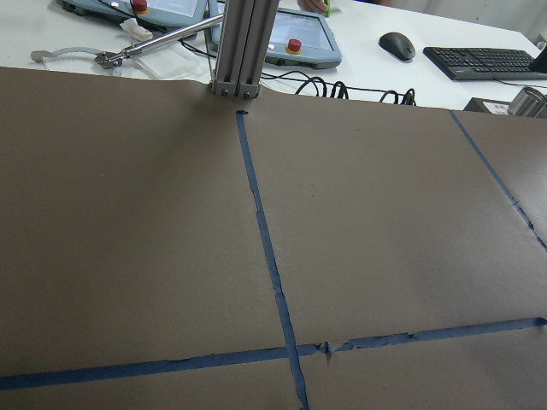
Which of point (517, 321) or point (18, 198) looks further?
point (517, 321)

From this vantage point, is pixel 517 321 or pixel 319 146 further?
pixel 319 146

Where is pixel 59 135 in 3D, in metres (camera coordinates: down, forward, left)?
(-0.083, 0.456, 0.247)

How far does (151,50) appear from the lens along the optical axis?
765mm

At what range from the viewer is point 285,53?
2.800 ft

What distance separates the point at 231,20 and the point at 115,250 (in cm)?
31.0

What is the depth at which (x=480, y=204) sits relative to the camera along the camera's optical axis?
56.7 centimetres

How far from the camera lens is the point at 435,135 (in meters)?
0.655

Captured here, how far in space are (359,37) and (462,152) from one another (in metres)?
0.571

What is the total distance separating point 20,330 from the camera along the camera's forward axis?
31.6 cm

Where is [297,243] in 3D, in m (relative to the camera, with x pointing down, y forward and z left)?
(0.040, 0.442, -0.026)

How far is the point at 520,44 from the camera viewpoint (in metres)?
1.354

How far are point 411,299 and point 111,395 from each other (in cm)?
30.4

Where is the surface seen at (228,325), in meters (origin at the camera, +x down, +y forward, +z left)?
(0.108, 0.361, 0.041)

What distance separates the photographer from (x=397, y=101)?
0.785 m

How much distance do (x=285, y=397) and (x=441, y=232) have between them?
0.977 feet

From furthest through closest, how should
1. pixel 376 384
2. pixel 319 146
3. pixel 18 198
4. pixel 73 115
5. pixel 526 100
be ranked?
pixel 526 100 → pixel 319 146 → pixel 73 115 → pixel 18 198 → pixel 376 384

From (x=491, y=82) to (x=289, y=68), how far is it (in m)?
0.608

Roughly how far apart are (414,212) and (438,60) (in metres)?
0.722

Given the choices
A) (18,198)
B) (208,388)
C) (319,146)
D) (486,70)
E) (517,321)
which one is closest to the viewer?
(208,388)

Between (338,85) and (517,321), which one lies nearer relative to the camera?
(517,321)

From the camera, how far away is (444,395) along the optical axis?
36.9cm

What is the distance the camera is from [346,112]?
633 mm
